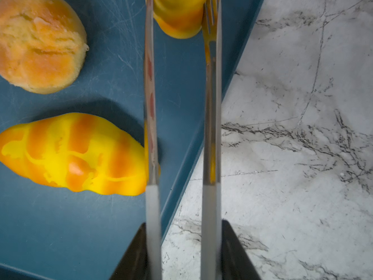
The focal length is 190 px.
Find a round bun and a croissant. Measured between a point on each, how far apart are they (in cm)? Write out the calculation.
Round bun: pixel (35, 41), depth ≈ 12.6 cm
Croissant: pixel (71, 153), depth ≈ 13.7 cm
Offset in the image plane ≈ 7.2 cm
Depth offset = 13.7 - 12.6 = 1.1 cm
Total distance = √(offset in the image plane² + depth offset²) = √(7.2² + 1.1²) = 7.3 cm
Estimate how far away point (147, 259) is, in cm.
7.7
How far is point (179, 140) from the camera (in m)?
0.18
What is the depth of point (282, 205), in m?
0.20
